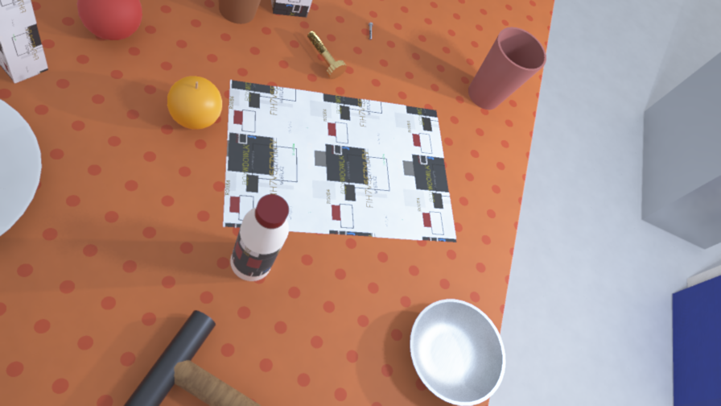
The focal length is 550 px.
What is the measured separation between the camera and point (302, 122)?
731 millimetres

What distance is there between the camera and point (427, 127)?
0.796 meters

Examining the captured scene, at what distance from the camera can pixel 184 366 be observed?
0.530 m

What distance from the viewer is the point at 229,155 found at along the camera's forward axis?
26.58 inches

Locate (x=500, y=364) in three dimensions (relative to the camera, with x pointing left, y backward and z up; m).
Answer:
(-0.161, -0.639, -0.186)

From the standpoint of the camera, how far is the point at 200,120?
0.643m

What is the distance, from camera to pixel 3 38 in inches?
22.47

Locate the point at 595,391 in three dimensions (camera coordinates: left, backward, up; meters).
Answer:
(-0.699, -1.648, -0.561)

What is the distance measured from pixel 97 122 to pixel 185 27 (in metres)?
0.186

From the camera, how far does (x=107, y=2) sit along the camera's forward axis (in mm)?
643

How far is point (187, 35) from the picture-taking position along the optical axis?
2.415 feet

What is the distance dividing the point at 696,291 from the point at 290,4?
1.675 meters

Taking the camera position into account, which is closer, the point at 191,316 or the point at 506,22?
the point at 191,316

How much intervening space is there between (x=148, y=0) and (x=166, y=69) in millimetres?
115

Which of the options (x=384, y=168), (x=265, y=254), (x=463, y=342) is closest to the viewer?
(x=265, y=254)

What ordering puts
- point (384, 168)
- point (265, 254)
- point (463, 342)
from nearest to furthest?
point (265, 254) → point (463, 342) → point (384, 168)

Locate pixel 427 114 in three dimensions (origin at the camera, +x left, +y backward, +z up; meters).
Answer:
(-0.098, -0.807, 0.128)

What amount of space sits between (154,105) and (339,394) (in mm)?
402

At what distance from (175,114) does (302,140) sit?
16.1cm

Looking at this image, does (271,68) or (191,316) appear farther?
(271,68)

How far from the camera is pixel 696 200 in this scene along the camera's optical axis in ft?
6.111

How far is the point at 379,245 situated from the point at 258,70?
0.942 feet
